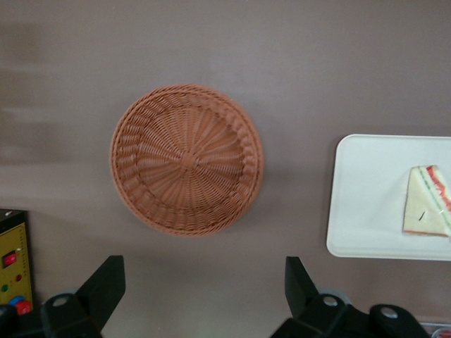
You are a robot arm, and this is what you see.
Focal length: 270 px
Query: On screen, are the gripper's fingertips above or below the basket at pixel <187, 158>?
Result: In the image, the gripper's fingertips are below the basket at pixel <187, 158>.
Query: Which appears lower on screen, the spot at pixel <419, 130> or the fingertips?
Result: The fingertips are lower in the picture.
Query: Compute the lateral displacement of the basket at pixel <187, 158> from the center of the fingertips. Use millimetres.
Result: That's 67 millimetres to the left.
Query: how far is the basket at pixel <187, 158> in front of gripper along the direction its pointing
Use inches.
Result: About 15.8 inches.
